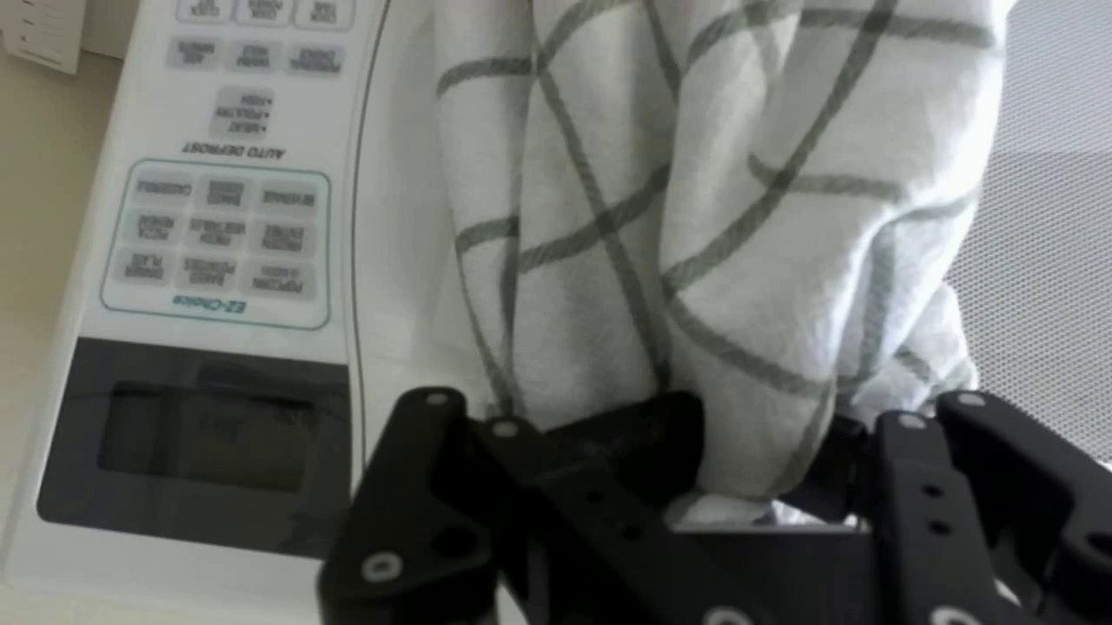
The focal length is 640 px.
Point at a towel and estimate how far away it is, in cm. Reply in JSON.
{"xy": [716, 153], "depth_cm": 12.2}
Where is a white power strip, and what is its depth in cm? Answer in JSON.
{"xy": [36, 37], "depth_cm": 43.6}
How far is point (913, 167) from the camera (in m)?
0.115
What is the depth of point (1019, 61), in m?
0.211
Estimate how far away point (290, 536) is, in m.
0.159
